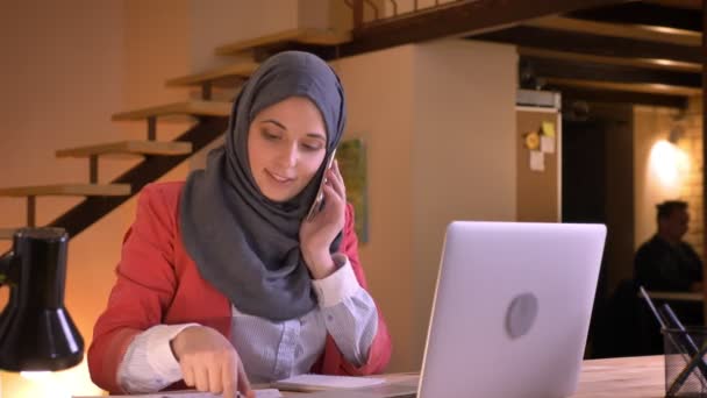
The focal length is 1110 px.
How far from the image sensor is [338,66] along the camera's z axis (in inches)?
247

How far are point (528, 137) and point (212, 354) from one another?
4.78 metres

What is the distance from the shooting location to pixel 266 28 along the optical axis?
22.7ft

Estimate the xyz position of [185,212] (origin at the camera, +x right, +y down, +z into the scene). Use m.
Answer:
(-0.33, 0.03, 2.17)

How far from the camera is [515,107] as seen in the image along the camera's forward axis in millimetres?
6102

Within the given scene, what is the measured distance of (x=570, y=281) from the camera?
1764mm

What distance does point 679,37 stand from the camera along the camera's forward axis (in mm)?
7234

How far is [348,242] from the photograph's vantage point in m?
2.42

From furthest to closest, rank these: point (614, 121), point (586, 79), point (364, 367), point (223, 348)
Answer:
point (614, 121) → point (586, 79) → point (364, 367) → point (223, 348)

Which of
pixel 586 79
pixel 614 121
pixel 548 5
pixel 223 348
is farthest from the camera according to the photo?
pixel 614 121

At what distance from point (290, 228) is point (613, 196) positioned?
7.61 meters

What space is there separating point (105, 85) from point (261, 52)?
1245mm

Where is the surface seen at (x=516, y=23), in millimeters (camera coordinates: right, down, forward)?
(751, -804, 5121)

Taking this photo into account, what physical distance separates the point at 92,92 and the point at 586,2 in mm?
3561

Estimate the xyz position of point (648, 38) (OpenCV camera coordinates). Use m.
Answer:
(1.81, -0.98, 6.84)

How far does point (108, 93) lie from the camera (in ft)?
23.5

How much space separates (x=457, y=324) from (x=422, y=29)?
4119mm

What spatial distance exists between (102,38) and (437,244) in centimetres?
283

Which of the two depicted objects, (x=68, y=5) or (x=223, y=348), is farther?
(x=68, y=5)

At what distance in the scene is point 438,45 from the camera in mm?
5707

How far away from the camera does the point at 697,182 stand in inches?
356

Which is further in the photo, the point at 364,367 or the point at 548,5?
the point at 548,5

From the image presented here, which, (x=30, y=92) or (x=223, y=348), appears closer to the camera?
(x=223, y=348)
